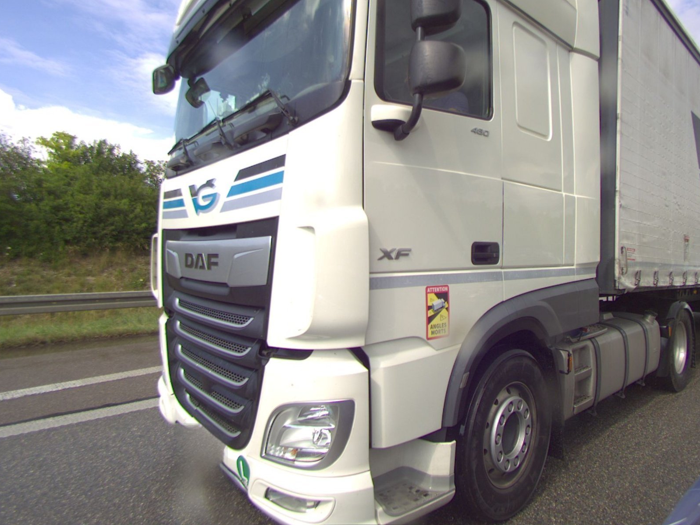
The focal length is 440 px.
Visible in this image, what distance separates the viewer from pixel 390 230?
165cm

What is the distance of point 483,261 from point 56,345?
25.2ft

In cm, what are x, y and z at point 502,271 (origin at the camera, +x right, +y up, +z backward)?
(86, -5, -241)

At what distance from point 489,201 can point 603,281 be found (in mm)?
1939

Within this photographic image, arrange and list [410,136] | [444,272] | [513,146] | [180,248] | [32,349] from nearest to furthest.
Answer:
1. [410,136]
2. [444,272]
3. [513,146]
4. [180,248]
5. [32,349]

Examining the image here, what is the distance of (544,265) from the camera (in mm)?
2676

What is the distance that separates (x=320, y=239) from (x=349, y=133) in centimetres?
45

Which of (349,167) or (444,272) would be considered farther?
(444,272)

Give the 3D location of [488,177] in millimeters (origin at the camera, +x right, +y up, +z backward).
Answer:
(763, 451, -2353)

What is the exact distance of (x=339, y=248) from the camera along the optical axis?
5.97 ft

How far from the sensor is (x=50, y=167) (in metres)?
15.5

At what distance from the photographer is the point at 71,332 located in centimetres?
762

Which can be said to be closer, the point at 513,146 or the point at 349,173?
the point at 349,173

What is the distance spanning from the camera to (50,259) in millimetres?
13803

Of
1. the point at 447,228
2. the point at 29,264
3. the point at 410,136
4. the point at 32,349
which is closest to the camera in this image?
the point at 410,136

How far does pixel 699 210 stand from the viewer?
5092mm

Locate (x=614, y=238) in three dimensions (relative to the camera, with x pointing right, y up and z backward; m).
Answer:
(2.22, 0.20, -3.56)

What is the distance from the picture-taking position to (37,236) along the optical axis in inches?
543

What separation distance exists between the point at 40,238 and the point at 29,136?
154 inches

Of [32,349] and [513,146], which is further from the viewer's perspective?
[32,349]

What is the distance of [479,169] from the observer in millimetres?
2228

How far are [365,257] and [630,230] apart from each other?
9.57 ft

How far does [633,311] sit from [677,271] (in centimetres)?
63
